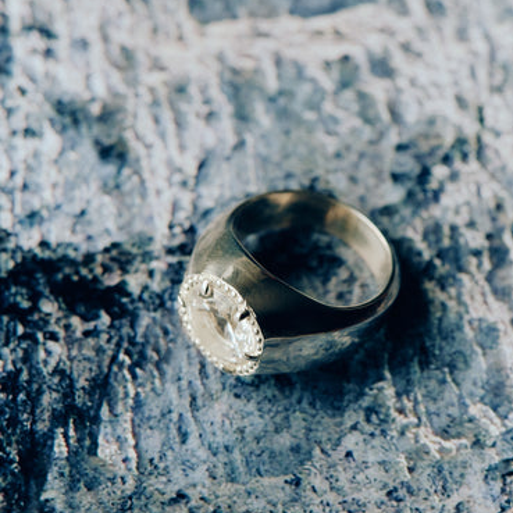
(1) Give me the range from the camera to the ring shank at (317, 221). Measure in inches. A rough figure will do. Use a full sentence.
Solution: The ring shank at (317, 221) sits 5 in from the camera.
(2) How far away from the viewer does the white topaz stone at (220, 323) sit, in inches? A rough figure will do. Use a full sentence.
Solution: The distance between the camera and the white topaz stone at (220, 323) comes out to 5 in.
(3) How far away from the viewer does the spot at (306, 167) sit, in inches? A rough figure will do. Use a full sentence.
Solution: The spot at (306, 167) lies at roughly 6 in from the camera.
